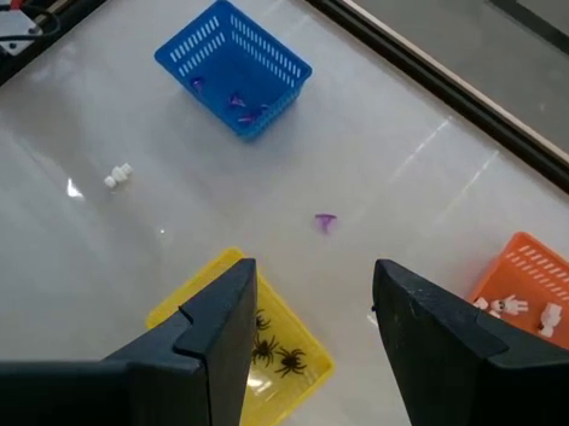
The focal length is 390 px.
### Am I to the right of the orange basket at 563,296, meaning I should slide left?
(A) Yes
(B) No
(B) No

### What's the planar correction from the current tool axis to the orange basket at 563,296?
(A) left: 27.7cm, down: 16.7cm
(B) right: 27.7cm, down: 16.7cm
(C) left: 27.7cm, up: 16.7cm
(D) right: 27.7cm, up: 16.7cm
(B) right: 27.7cm, down: 16.7cm

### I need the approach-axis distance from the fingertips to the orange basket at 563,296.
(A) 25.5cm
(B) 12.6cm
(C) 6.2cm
(A) 25.5cm

